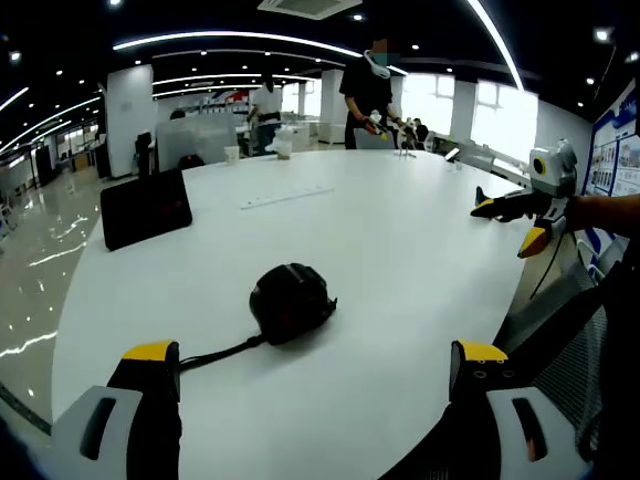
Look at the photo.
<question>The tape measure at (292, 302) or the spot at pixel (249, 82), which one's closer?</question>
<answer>the tape measure at (292, 302)</answer>
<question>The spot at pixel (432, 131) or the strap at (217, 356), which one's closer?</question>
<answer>the strap at (217, 356)</answer>
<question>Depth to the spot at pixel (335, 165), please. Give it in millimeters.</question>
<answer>roughly 1056 mm</answer>
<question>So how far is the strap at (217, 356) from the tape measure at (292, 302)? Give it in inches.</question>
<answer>roughly 4.7 in</answer>
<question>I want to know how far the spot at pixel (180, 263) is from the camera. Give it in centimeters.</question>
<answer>roughly 37.6 cm</answer>
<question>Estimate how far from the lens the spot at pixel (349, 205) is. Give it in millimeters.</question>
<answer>roughly 642 mm</answer>
